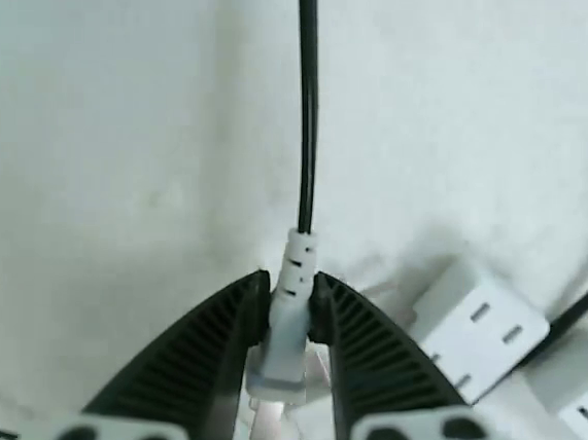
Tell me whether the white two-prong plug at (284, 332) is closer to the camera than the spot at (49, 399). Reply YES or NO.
YES.
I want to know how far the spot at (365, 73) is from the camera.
142 millimetres.
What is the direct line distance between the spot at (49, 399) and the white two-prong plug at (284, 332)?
118 millimetres.
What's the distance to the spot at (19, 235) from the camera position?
166 millimetres.
